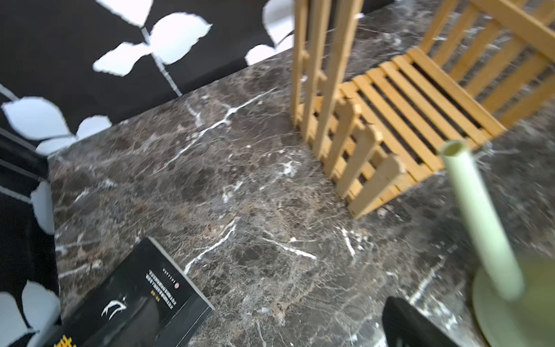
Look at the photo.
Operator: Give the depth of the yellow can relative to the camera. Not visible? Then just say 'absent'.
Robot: absent
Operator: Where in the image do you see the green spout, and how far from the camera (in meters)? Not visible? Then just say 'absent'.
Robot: column 477, row 218, 0.218 m
